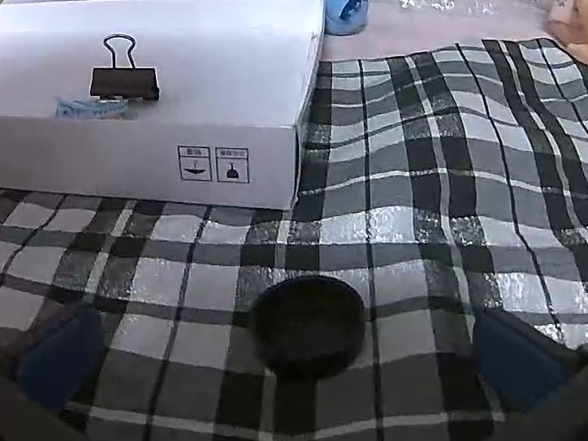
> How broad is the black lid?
My estimate is 3.3 cm.
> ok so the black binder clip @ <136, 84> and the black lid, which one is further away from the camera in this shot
The black binder clip is more distant.
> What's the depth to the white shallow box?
The camera is 36.4 cm from the white shallow box.
